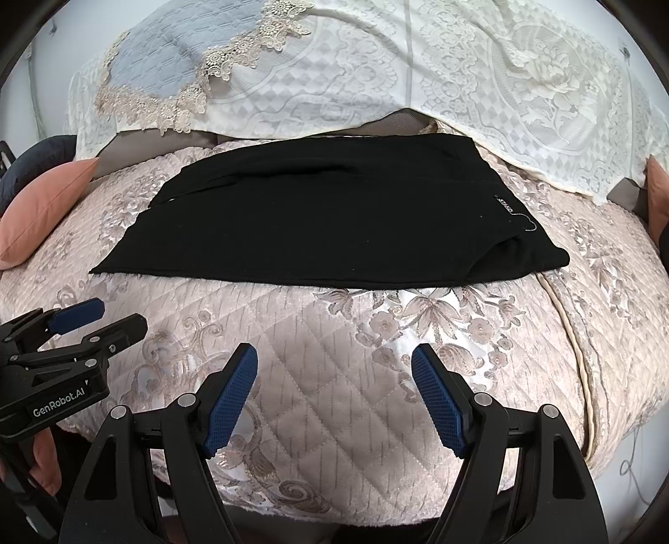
(1) Work out how far the surface at (413, 261) is from the surface at (271, 458).
[1] 3.5 in
[2] 7.3 in
Solution: 2
(2) The surface at (338, 473) vs the surface at (413, 261): is the first one farther from the camera?
[1] Yes
[2] No
Solution: 2
(3) Does the surface at (539, 203) lie beyond 30 in of the camera?
[1] No
[2] Yes
Solution: 1
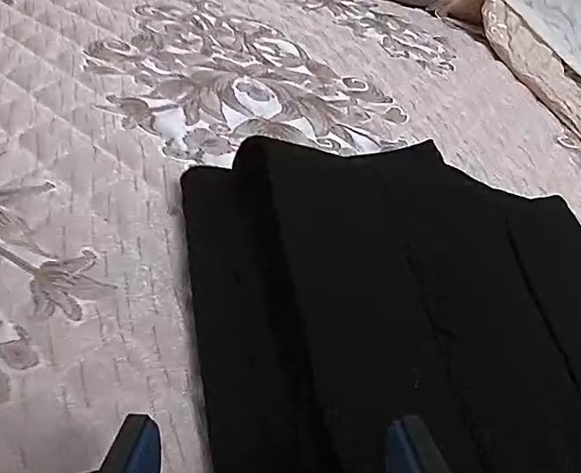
(4) Work out how far the surface at (202, 287) is from the surface at (424, 116).
[1] 3.7 in
[2] 14.8 in
[3] 5.9 in
[4] 9.3 in
Solution: 4
(5) The surface at (113, 162) vs the surface at (202, 287): is the first one farther from the camera?
[1] No
[2] Yes
Solution: 2
(6) Does the surface at (424, 116) lie beyond 8.9 in of the camera?
[1] Yes
[2] No
Solution: 1
